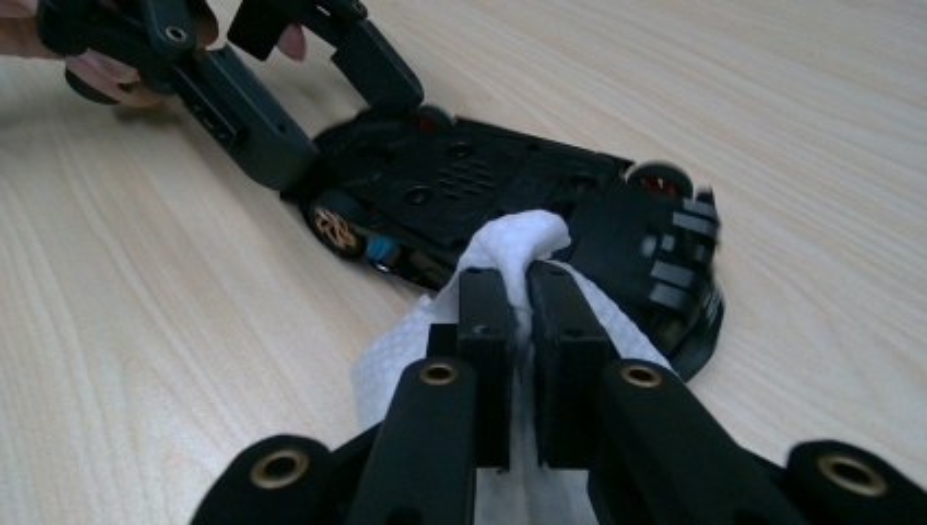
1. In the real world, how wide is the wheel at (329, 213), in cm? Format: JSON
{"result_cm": 2.3}
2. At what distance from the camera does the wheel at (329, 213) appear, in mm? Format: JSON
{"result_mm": 162}
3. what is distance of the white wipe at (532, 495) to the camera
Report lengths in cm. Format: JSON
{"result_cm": 8.3}
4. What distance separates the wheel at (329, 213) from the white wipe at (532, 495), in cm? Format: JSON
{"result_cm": 11.4}
